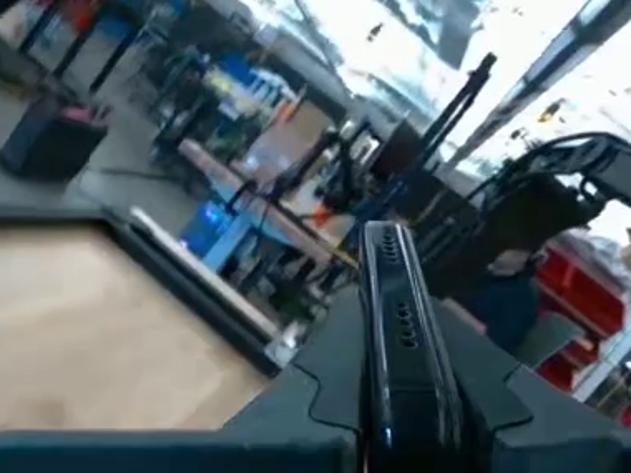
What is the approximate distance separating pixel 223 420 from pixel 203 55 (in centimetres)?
471.2

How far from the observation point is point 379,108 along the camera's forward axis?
479.1 cm

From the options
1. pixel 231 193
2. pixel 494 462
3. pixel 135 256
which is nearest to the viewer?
pixel 494 462

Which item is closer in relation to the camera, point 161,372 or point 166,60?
point 161,372

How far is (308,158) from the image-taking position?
8.492 feet

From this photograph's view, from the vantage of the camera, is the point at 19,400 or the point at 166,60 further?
the point at 166,60

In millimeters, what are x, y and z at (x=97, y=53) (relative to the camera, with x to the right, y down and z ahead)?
(-1940, -1627, 4792)

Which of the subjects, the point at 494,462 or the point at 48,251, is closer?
the point at 494,462

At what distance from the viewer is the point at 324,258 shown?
236.8 cm

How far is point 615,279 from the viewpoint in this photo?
157.56 inches

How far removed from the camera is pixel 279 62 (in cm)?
478.4

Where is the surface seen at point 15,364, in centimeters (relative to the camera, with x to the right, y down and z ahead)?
(-23.0, 9.8, 41.9)

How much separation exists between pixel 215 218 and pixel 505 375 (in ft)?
8.624

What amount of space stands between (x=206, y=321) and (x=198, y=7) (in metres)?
4.644

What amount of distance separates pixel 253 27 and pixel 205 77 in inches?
24.26

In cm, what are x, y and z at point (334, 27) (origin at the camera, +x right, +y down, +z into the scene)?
(17.1, -185.9, 473.1)

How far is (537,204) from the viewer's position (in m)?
0.520

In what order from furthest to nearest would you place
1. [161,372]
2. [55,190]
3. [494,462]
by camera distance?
[55,190] → [161,372] → [494,462]

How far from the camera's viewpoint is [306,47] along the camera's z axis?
4.765 meters

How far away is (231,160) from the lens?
101.00 inches

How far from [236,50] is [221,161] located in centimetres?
273.7

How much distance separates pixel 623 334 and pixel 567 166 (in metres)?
4.063

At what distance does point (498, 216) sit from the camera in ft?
1.760
